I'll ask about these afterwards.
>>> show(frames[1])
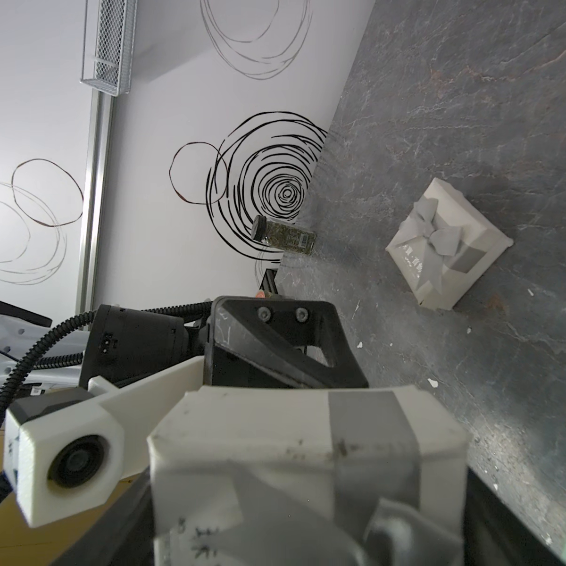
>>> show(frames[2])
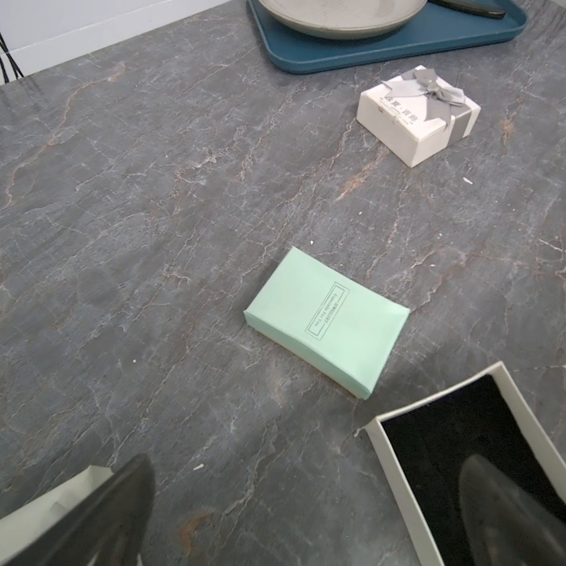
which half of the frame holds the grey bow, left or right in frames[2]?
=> right
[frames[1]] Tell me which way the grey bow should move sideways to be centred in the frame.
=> left
